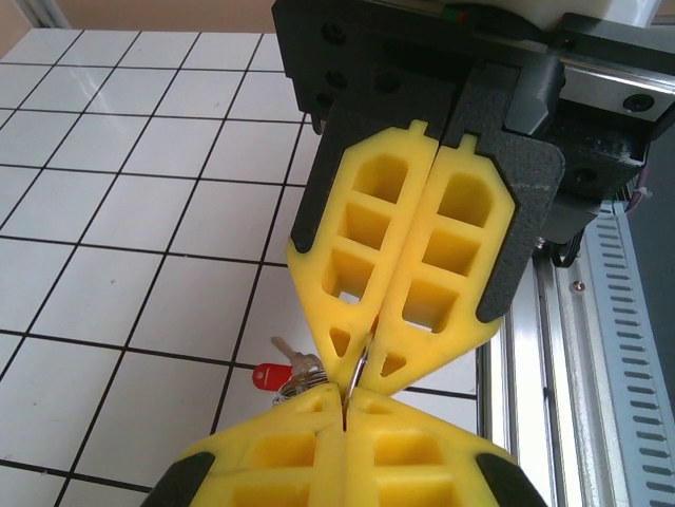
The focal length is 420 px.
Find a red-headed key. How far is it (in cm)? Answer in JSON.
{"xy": [271, 374], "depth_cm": 34.0}
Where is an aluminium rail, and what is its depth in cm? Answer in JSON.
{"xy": [564, 380], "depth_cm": 32.3}
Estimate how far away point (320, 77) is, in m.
0.117
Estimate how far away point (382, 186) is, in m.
0.104
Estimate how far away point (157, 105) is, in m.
0.544
